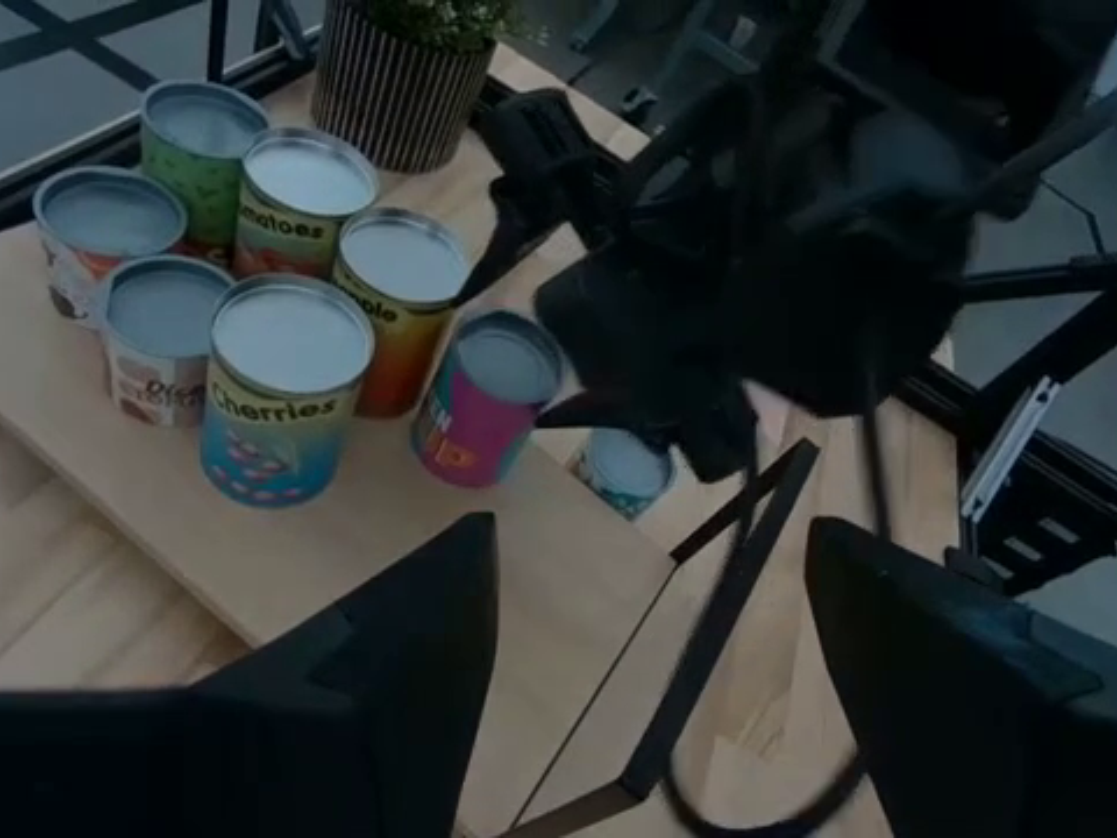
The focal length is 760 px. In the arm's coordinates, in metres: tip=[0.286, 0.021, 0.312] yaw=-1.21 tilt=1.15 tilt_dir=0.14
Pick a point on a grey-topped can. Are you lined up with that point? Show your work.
Grey-topped can: at (203, 119)
Where the gripper would land if lowered vertically: below the picture
Gap right in the picture ≈ -0.163 m
Gap up in the picture ≈ 0.335 m
Picture right, in the arm's axes = (cos(yaw), sin(yaw)) = (cos(-1.21), sin(-1.21)) = (0.353, -0.936)
Picture up, in the arm's axes = (-sin(yaw), cos(yaw)) = (0.936, 0.353)
Move = gap right × picture right + gap up × picture up = -0.163 × (0.353, -0.936) + 0.335 × (0.936, 0.353) = (0.256, 0.271) m
Target = tip + move = (0.286, 0.021) + (0.256, 0.271) = (0.542, 0.292) m
Distance to move = √(0.256² + 0.271²) = 0.373 m
Lined up (within 0.02 m)? 0.373 ≥ 0.02, so no
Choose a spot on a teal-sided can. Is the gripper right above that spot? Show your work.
Teal-sided can: at (622, 466)
Where the gripper would land if lowered vertically: below the picture
Gap right in the picture ≈ 0.125 m
Gap up in the picture ≈ 0.254 m
Picture right, in the arm's axes = (cos(yaw), sin(yaw)) = (cos(-1.21), sin(-1.21)) = (0.353, -0.936)
Picture up, in the arm's axes = (-sin(yaw), cos(yaw)) = (0.936, 0.353)
Move = gap right × picture right + gap up × picture up = 0.125 × (0.353, -0.936) + 0.254 × (0.936, 0.353) = (0.282, -0.027) m
Target = tip + move = (0.286, 0.021) + (0.282, -0.027) = (0.568, -0.006) m
Distance to move = √(0.282² + (-0.027)²) = 0.283 m
Lined up (within 0.02 m)? 0.283 ≥ 0.02, so no
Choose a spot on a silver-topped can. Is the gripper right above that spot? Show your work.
Silver-topped can: at (110, 217)
Where the gripper would land if lowered vertically: below the picture
Gap right in the picture ≈ -0.183 m
Gap up in the picture ≈ 0.269 m
Picture right, in the arm's axes = (cos(yaw), sin(yaw)) = (cos(-1.21), sin(-1.21)) = (0.353, -0.936)
Picture up, in the arm's axes = (-sin(yaw), cos(yaw)) = (0.936, 0.353)
Move = gap right × picture right + gap up × picture up = -0.183 × (0.353, -0.936) + 0.269 × (0.936, 0.353) = (0.187, 0.266) m
Target = tip + move = (0.286, 0.021) + (0.187, 0.266) = (0.473, 0.287) m
Distance to move = √(0.187² + 0.266²) = 0.325 m
Lined up (within 0.02 m)? 0.325 ≥ 0.02, so no
